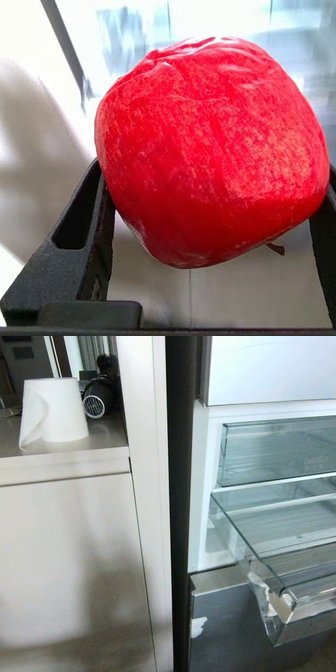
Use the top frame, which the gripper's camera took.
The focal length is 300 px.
Now find how far the surface at column 18, row 116 is from the surface at column 21, row 25. Round it.
About 24 cm.
Now find how far the surface at column 20, row 104 is from the surface at column 5, row 104. Round it.
About 3 cm.
Now find how far the surface at column 13, row 43 is from the surface at column 12, row 19. Round it.
About 5 cm.
